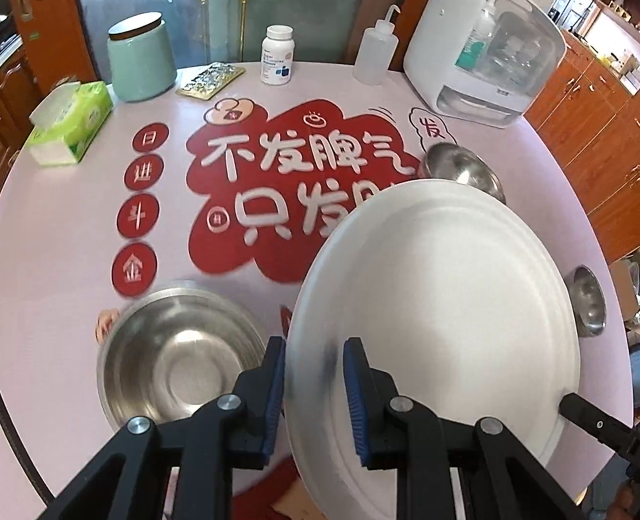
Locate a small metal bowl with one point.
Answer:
[587,300]

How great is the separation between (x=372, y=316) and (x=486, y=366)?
0.089 meters

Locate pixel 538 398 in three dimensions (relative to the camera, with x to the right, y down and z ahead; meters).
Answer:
(0.159, 0.097, 0.155)

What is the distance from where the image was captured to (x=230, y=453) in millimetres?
61

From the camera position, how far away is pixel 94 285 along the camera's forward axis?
0.829 feet

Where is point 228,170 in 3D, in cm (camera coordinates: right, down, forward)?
(-11.1, -11.1, 34.3)

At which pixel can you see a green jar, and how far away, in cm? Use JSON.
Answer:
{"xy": [140, 59], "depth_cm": 31.5}

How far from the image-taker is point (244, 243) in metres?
0.305

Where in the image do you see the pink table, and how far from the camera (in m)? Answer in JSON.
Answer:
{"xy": [69, 283], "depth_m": 0.246}

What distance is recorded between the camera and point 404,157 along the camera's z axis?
0.407 m

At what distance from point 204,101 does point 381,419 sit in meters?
0.476

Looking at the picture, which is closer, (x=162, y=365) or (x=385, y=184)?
(x=162, y=365)

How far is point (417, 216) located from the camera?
15.7cm

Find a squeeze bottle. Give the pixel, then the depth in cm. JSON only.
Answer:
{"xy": [375, 57], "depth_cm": 43.1}

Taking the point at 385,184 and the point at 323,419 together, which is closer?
the point at 323,419

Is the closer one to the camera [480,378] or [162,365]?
[480,378]

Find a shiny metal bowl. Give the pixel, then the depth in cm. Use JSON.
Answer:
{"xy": [181, 365], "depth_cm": 24.0}

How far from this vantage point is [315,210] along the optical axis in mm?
337

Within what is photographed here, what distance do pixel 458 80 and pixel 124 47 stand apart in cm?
52.3

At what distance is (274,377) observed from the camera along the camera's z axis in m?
0.091

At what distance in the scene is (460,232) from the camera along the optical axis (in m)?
0.168

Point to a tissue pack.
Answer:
(69, 120)
